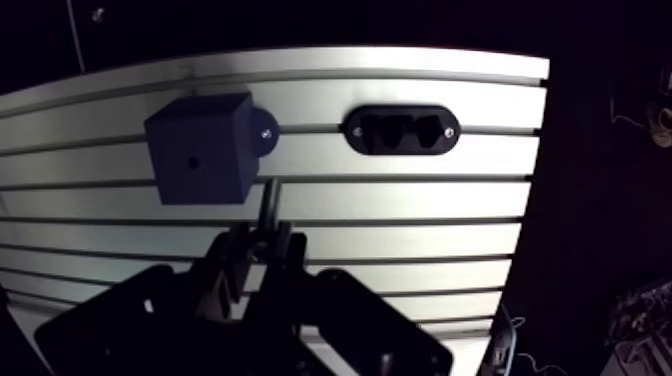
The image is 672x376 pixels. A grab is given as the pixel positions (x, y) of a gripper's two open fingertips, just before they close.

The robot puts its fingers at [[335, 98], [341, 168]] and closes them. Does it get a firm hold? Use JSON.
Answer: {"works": false, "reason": "slips"}

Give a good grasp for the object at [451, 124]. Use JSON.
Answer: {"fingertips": [[401, 160], [403, 100]]}

